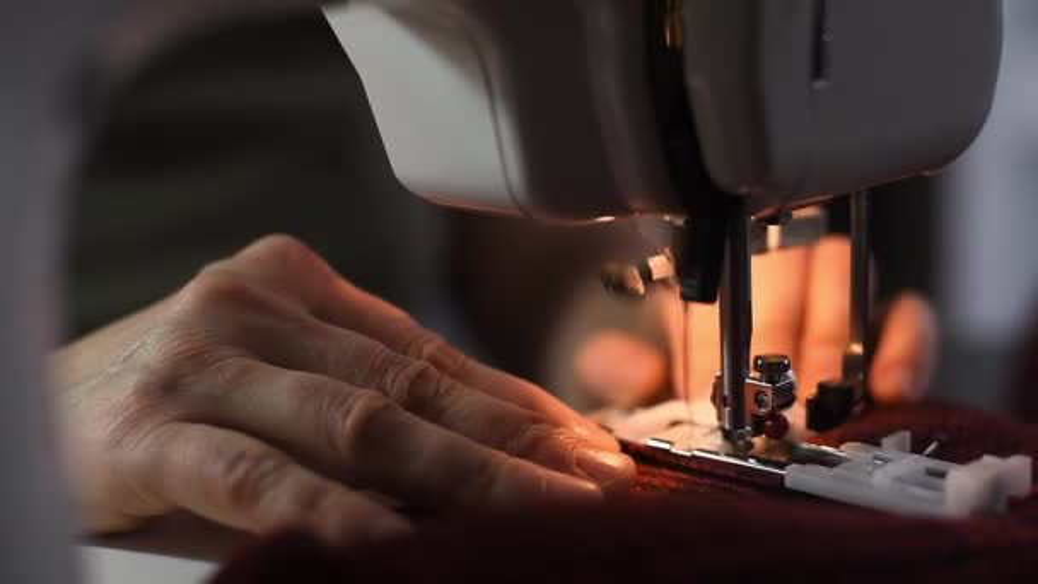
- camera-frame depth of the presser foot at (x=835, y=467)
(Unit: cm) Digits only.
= 42
